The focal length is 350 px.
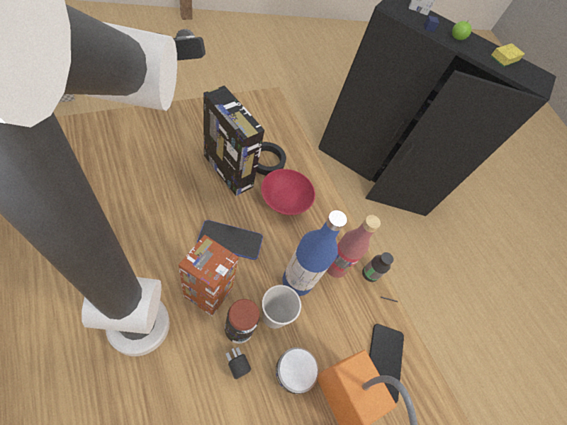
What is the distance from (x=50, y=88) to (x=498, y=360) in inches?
81.40

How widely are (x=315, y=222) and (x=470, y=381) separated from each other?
1.290m

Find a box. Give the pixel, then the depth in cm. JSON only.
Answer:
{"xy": [208, 274], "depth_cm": 61.2}

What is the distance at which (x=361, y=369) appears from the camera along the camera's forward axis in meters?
0.632

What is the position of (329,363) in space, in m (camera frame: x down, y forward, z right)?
(0.326, 0.753, 0.100)

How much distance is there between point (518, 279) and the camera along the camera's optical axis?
197.2 centimetres

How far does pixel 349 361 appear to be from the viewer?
25.03 inches

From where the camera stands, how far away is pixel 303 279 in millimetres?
729

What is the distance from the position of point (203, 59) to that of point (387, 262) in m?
2.163

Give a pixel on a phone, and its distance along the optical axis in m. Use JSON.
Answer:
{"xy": [387, 354], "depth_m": 0.778}

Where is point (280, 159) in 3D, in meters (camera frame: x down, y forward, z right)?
(-0.154, 1.008, -0.009)

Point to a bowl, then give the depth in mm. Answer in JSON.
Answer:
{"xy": [288, 192], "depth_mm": 959}

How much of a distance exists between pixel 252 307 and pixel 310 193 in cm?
39.0

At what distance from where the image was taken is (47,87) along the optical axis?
0.637 ft

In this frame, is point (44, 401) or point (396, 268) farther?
point (396, 268)

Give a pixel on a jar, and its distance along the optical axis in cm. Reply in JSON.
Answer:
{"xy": [242, 321], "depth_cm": 64.2}

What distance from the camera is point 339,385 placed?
24.68 inches

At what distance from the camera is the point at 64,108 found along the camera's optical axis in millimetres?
1989

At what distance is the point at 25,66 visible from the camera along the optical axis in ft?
0.570

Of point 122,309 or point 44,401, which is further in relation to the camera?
point 44,401

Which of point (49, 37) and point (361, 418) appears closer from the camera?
point (49, 37)
